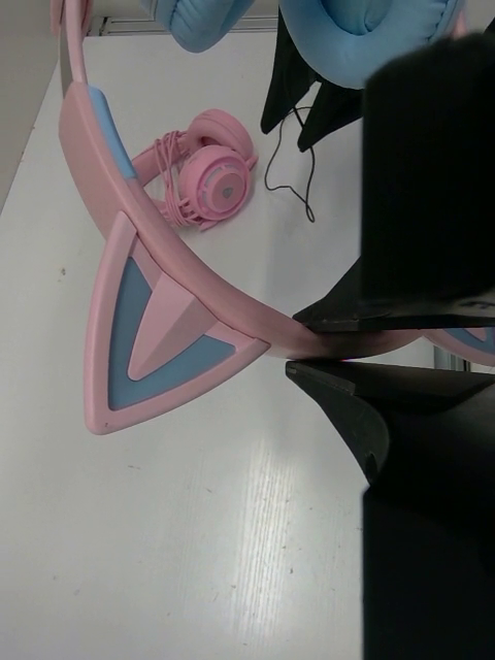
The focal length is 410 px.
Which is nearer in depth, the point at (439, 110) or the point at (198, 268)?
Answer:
I'd say the point at (439, 110).
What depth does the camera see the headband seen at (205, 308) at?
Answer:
Somewhere near 4.3 in.
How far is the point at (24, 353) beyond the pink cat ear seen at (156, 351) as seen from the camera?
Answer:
Something like 19.2 in.
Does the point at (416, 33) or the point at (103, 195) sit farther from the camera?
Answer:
The point at (416, 33) sits farther back.
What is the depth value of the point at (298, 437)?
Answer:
About 20.2 in from the camera.
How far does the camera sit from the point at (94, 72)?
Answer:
I'd estimate 30.3 in.
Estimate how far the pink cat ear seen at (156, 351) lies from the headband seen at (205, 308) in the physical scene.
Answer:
Close to 0.7 in.
